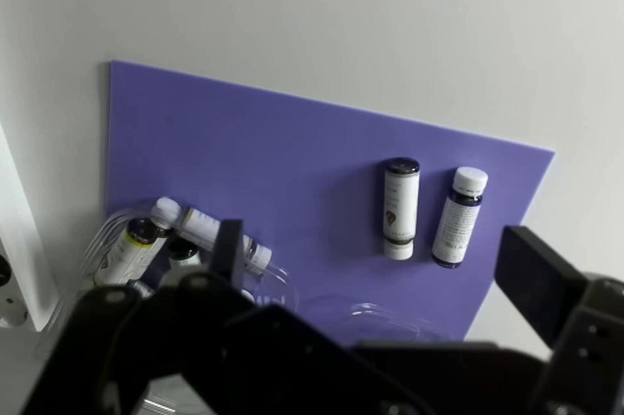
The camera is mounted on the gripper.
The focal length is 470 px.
| real length of the small white labelled bottle seen at column 461, row 209 | 8 cm |
